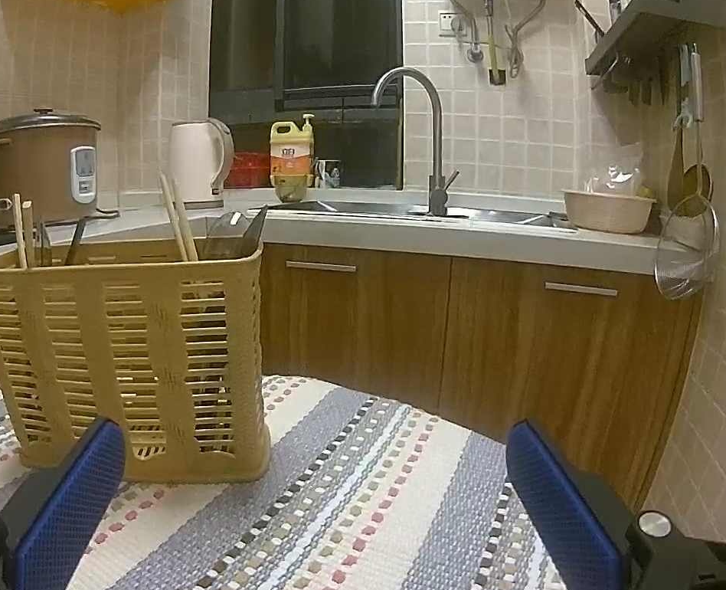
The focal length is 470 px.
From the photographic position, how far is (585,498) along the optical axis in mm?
78

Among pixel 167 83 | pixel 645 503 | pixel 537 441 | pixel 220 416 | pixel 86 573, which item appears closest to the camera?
pixel 537 441

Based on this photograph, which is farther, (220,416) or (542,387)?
(542,387)

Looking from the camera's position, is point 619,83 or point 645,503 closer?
point 645,503

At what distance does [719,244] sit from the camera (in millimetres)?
643

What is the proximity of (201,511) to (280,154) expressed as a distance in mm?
1413

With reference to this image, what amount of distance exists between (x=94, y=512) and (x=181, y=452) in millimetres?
206

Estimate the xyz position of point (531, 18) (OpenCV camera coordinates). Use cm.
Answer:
(52.2, -81.9, 117.1)

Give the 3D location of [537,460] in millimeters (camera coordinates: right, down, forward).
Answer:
(40, 37, 96)

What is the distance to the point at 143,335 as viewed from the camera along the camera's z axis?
241 millimetres

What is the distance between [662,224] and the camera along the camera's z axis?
3.109 ft

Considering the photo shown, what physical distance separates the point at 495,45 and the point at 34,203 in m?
1.283

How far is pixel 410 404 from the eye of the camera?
94.6cm

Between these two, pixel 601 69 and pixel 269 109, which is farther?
pixel 269 109

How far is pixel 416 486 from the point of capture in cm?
28.6

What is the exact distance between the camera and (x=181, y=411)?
10.27 inches

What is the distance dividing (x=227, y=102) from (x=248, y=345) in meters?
1.555

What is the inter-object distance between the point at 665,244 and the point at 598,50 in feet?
1.562

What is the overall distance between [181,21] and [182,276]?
4.913ft

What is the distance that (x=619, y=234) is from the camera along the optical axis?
2.943 feet

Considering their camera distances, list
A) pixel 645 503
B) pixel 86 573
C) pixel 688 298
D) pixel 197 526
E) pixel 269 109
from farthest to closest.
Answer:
1. pixel 269 109
2. pixel 645 503
3. pixel 688 298
4. pixel 197 526
5. pixel 86 573

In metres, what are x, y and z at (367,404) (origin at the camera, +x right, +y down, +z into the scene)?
(0.005, 0.091, 0.385)

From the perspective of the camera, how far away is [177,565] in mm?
206
